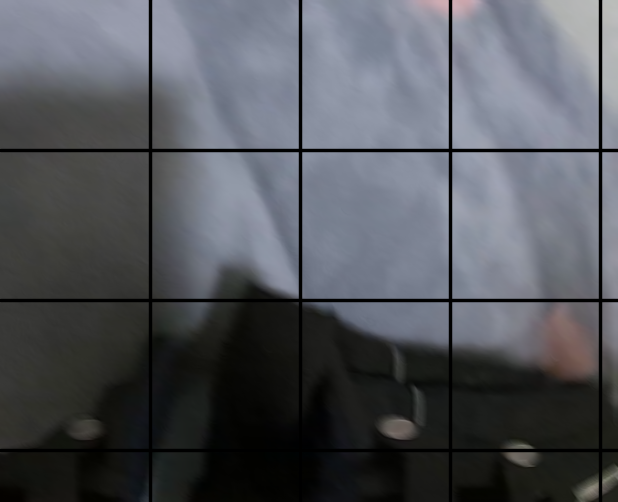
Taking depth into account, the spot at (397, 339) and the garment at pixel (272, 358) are 6.3 centimeters apart.
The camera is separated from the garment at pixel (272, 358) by 11.5 centimeters.
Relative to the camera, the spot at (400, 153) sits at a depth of 17.6 centimeters.
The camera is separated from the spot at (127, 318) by 9.8 centimeters.
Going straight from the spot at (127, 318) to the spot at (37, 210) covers 3.6 centimeters.
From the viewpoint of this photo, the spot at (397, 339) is 15.9 centimeters away.
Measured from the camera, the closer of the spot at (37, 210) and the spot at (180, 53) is the spot at (37, 210).
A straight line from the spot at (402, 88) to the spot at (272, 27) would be 7.4 centimeters long.
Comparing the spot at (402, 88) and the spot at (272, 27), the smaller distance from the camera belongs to the spot at (272, 27).
